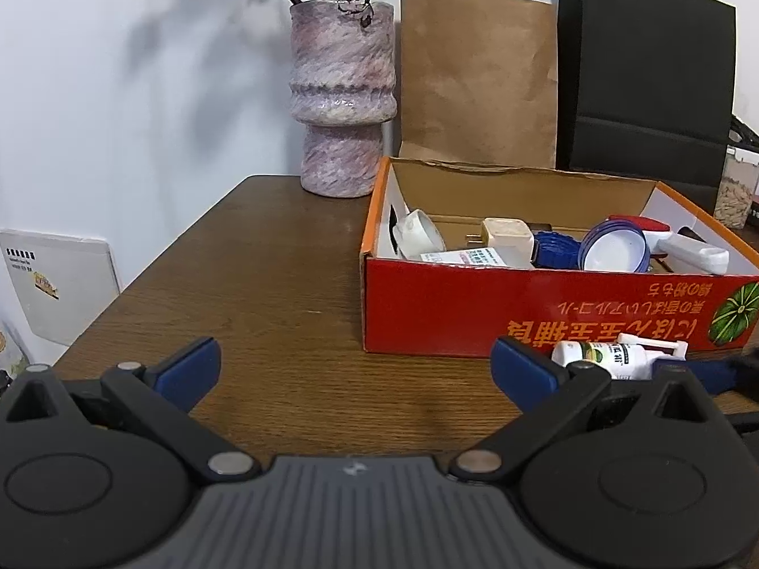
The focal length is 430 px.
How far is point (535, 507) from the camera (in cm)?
4.6
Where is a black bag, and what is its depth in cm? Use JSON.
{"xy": [644, 47], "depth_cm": 39.0}
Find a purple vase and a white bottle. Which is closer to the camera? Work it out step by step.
Purple vase: pixel (345, 75), depth ≈ 44.5 cm
White bottle: pixel (625, 359), depth ≈ 20.9 cm
Comparison: 20.9 < 44.5
Closer to the camera: white bottle
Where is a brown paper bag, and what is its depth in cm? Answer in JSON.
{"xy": [477, 59], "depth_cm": 47.6}
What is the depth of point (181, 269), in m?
0.360
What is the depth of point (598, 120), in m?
0.434
